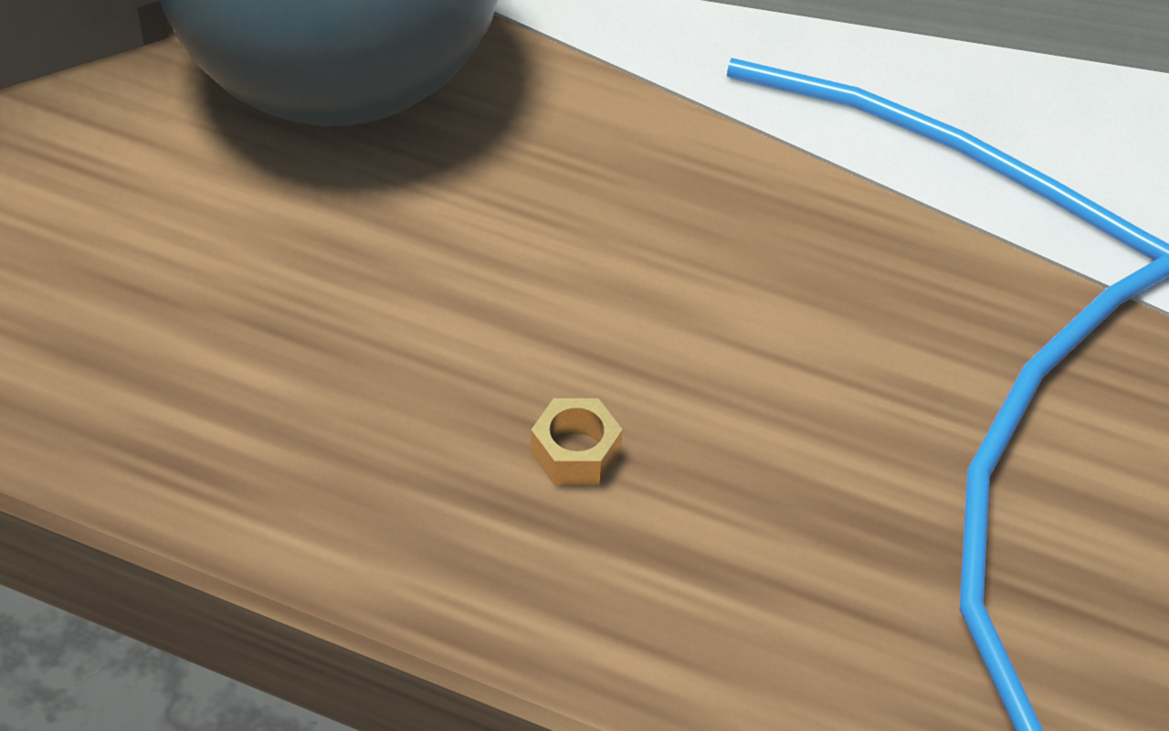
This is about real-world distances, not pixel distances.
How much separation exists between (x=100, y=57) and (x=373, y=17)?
2.99 inches

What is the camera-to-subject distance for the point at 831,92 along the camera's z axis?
39.0 cm

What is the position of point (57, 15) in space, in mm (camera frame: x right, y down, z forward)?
(-98, -65, 383)

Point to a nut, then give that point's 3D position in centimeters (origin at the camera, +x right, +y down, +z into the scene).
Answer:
(582,422), at (0.0, 0.9, 33.9)

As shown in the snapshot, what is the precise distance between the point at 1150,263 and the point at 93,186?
0.19 m

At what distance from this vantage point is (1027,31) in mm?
400

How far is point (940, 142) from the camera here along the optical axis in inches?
15.15

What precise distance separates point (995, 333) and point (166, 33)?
0.17 m

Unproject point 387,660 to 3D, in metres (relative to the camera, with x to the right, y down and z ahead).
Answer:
(-0.030, 0.045, 0.315)

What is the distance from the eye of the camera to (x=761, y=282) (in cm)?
36.4

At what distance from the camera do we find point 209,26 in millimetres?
350

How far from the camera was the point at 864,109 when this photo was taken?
389mm

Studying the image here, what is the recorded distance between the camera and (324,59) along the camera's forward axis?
34.8 centimetres

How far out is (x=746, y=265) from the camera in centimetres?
36.7

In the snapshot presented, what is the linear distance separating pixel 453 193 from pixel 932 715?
13.2cm

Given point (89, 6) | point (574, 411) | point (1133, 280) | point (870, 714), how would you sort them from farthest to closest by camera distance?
point (89, 6), point (1133, 280), point (574, 411), point (870, 714)

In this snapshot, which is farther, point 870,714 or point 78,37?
point 78,37

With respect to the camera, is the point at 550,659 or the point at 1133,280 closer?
the point at 550,659
